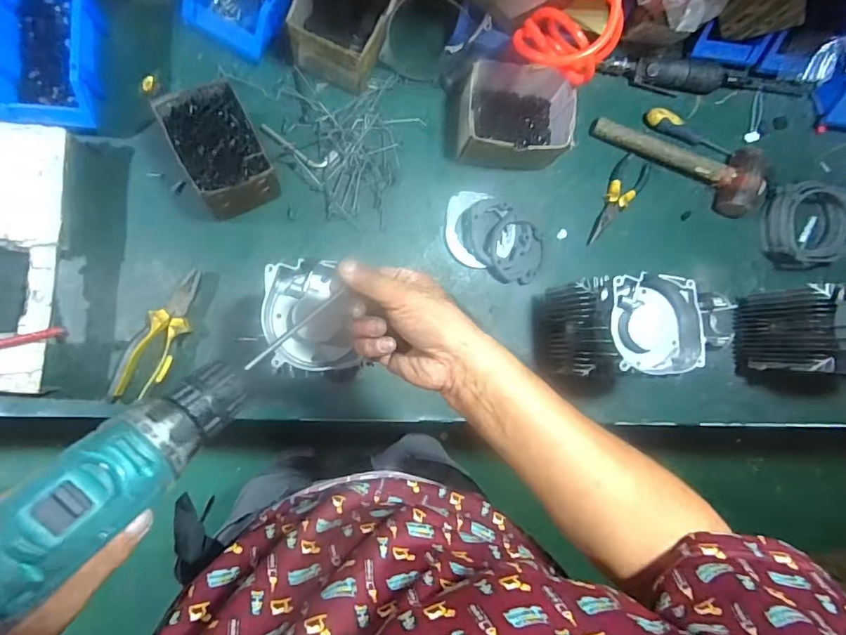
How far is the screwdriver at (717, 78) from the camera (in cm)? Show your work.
Edges: (597, 70), (812, 88)
Physical size across the line of sight ~ 33.9 cm
Size in pixels = sqrt((812 - 597)**2 + (88 - 70)**2) = 216 px
Focal length ~ 500 px
Depth = focal length * physical size / size in pixels = 500 * 33.9 / 216 = 78.5 cm
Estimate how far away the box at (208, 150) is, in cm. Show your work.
Edges: (184, 90), (246, 212)
Physical size across the line of sight ~ 18.0 cm
Size in pixels = sqrt((246 - 184)**2 + (212 - 90)**2) = 137 px
Depth = focal length * physical size / size in pixels = 500 * 18.0 / 137 = 65.7 cm
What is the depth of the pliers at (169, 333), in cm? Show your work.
Edges: (193, 268), (117, 402)
Physical size across the line of sight ~ 20.7 cm
Size in pixels = sqrt((193 - 117)**2 + (402 - 268)**2) = 154 px
Depth = focal length * physical size / size in pixels = 500 * 20.7 / 154 = 67.2 cm
